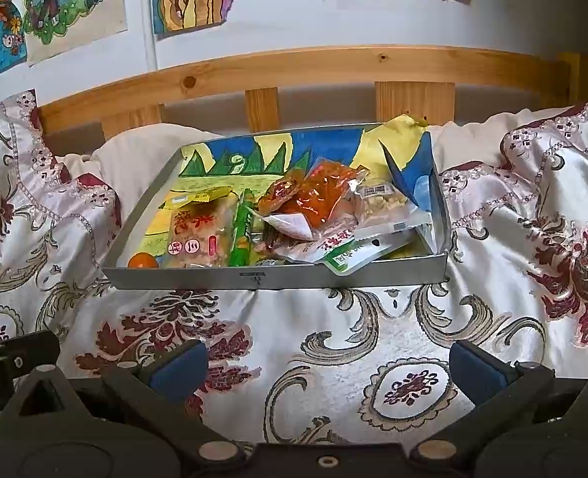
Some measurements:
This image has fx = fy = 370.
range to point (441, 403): 7.7 inches
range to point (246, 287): 13.4 inches
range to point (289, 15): 20.1 inches
